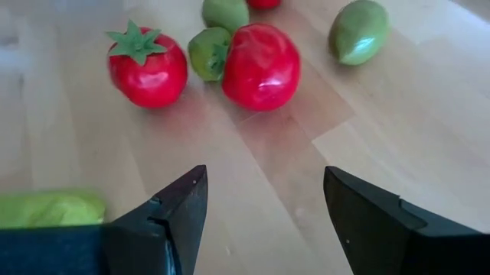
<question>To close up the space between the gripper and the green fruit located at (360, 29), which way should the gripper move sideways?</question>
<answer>right</answer>
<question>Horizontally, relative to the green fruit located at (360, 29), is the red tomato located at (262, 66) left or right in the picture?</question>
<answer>left</answer>
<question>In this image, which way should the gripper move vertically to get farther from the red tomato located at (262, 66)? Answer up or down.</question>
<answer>down</answer>
